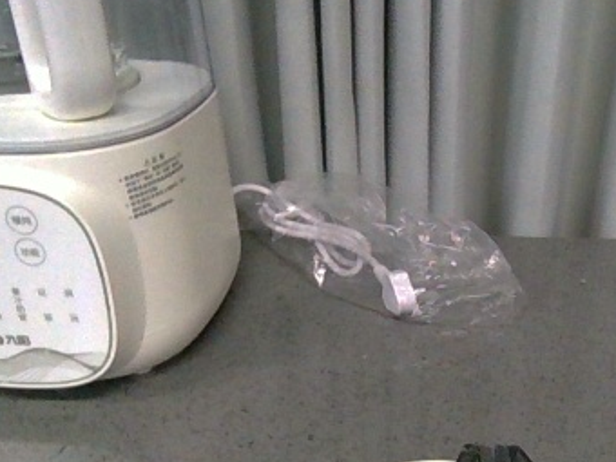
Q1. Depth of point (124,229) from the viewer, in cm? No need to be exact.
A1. approx. 42 cm

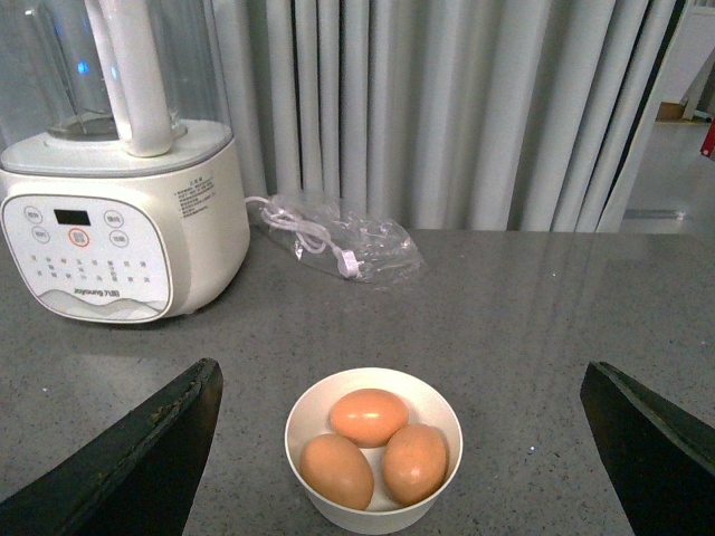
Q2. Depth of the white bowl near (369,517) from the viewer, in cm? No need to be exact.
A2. approx. 25 cm

